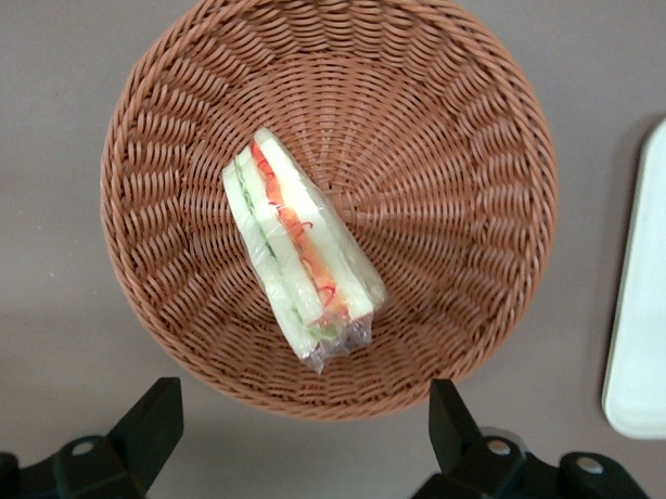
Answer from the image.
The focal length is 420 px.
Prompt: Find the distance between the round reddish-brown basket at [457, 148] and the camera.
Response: 30cm.

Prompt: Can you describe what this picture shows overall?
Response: A wrapped sandwich lies in a round woven basket on a plain grey surface. Part of a white object with rounded corners shows at the right edge, and two black gripper fingers reach in from the bottom.

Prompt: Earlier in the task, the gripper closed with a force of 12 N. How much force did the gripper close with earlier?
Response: The gripper closed with a force of 12 N.

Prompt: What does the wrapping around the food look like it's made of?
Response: Clear plastic

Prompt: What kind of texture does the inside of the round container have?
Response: It has a woven texture, with strands passing over and under spokes that spread out from the middle.

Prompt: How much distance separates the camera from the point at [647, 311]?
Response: 33cm.

